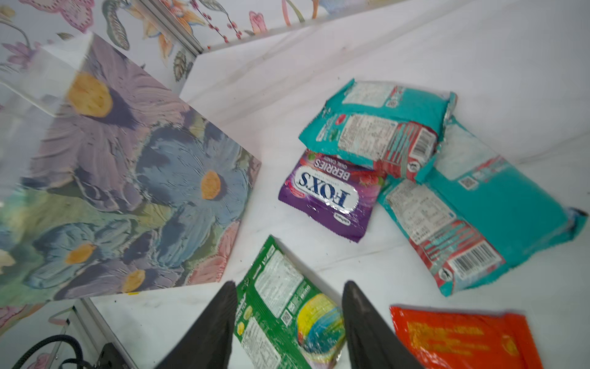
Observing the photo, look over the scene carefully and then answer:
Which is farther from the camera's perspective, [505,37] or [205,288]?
[205,288]

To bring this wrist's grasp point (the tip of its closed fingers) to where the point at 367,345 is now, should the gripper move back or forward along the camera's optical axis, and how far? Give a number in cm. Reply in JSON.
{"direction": "back", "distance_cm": 2.7}

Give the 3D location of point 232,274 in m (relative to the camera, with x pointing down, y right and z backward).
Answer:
(0.156, -0.091, -0.342)

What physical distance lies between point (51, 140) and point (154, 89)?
0.085m

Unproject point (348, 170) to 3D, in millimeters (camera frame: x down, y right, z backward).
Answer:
(-5, 81, -278)

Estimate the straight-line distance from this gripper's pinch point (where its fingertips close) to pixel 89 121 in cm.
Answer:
17.8

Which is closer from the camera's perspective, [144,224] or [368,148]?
[144,224]

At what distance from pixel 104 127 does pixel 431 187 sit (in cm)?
30.6

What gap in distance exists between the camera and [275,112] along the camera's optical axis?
1.373 feet

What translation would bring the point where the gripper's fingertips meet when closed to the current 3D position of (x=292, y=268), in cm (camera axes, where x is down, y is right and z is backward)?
(7.0, 0.7, -18.7)

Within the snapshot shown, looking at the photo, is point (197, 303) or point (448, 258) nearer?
point (448, 258)

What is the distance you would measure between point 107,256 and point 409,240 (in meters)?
0.304

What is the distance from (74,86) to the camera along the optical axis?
0.469 feet

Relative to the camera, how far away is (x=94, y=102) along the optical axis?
0.501 ft

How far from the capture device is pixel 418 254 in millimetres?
220

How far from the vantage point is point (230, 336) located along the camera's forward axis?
0.087 meters

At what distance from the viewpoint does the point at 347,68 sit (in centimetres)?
37.1

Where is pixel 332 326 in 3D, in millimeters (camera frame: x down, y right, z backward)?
(160, 50, -231)

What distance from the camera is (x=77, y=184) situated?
152 millimetres

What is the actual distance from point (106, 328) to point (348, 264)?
21.39 inches

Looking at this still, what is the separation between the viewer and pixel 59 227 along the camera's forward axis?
15.5 centimetres

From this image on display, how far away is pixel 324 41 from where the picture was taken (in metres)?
0.419

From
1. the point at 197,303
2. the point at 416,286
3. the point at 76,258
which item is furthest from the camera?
the point at 197,303

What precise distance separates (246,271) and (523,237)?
1.058ft

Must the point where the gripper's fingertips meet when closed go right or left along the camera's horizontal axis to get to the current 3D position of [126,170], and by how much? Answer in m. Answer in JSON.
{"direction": "left", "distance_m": 0.140}

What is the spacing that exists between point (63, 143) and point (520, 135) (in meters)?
0.419

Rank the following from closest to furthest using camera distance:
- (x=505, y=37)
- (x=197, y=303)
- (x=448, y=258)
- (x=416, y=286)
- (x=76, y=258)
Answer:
1. (x=76, y=258)
2. (x=448, y=258)
3. (x=416, y=286)
4. (x=505, y=37)
5. (x=197, y=303)
